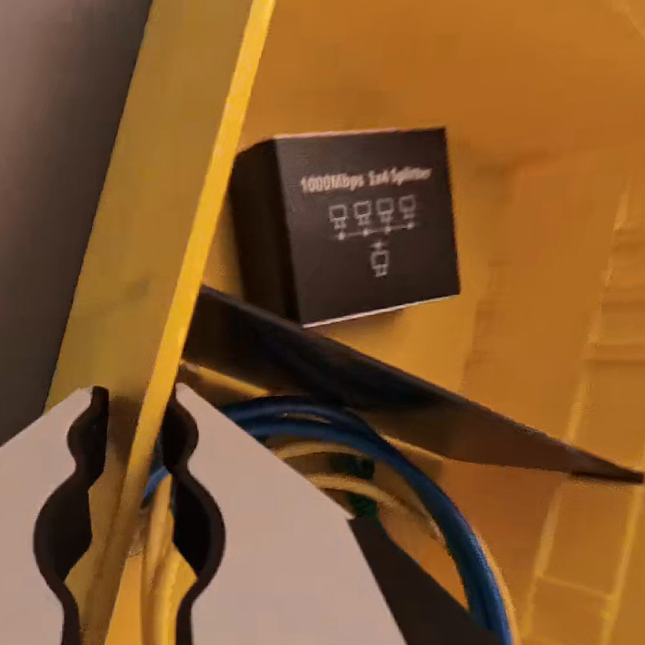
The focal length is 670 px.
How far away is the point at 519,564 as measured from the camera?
0.281 m

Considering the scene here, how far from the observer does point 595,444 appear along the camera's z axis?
28.3cm

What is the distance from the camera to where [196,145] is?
0.145 metres

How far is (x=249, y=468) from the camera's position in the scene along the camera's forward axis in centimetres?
10.4

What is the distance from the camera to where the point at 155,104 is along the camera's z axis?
7.22 inches

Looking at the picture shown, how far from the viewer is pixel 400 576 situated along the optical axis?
8.7 centimetres

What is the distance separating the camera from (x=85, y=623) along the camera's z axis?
0.118m

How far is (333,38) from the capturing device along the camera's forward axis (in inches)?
10.72

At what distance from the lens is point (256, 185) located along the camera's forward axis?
0.787ft
